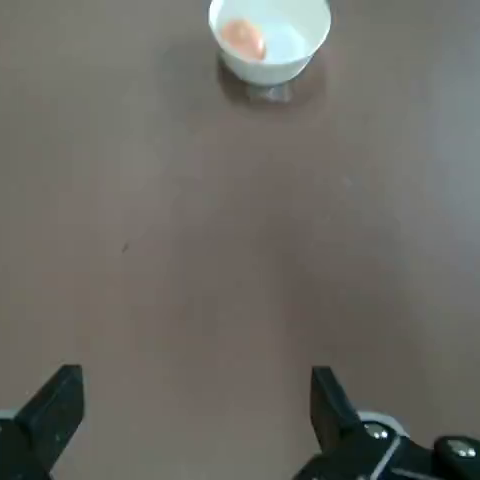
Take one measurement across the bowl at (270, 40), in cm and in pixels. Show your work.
Actual span ≈ 10.0 cm
Edges: (219, 47), (319, 47)
Apparent span = 319 − 219 = 100 px
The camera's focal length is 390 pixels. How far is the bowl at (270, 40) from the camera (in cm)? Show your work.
Depth = focal length × actual span / apparent span = 390 × 10.0 / 100 = 39.0 cm
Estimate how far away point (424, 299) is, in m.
0.354
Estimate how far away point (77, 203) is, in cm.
36.7
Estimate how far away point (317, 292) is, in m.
0.353
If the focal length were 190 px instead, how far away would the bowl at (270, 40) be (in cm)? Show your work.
Depth = focal length × actual span / apparent span = 190 × 10.0 / 100 = 19.0 cm
